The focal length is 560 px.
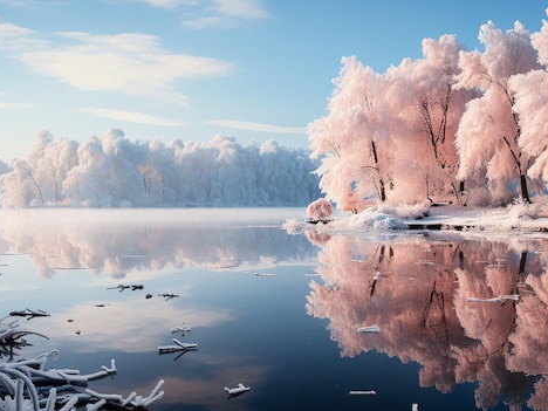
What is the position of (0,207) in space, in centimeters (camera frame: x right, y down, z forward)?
(-3754, 32, 7845)

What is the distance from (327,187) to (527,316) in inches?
1211

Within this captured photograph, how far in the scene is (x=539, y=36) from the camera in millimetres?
26699

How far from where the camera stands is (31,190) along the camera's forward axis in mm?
77279

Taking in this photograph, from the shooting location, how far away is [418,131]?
37.5 metres

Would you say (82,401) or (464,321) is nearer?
(82,401)

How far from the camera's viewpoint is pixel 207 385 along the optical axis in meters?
5.10

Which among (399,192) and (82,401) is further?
(399,192)

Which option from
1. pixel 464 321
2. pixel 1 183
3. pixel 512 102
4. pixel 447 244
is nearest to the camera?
pixel 464 321

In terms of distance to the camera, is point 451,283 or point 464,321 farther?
point 451,283

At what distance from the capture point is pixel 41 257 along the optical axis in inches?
637

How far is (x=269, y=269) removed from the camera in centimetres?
1344

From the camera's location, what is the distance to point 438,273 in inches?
463

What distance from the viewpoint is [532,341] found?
6.41 meters

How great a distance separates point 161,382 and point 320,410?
1.41 meters

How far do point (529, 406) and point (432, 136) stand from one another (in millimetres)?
33157

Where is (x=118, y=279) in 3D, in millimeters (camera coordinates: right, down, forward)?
(-3250, 1547, 11914)

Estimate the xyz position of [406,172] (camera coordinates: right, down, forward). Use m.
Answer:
(8.36, -2.06, 35.29)

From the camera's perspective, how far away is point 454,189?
36054 millimetres

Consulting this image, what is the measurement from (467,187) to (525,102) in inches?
480

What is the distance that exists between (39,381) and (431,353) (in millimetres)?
3906

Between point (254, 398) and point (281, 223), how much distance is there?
33015mm

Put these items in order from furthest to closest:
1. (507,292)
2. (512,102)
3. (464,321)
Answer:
(512,102), (507,292), (464,321)
